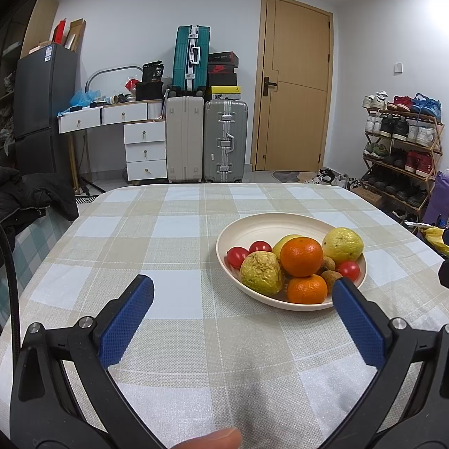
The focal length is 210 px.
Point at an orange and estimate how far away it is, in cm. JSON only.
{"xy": [301, 254], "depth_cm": 18.0}
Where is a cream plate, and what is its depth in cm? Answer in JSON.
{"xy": [270, 227], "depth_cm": 34.4}
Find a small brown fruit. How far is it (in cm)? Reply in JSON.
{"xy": [330, 276], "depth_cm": 20.5}
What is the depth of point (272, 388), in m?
0.12
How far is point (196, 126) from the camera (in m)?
1.87
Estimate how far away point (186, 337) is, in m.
0.16
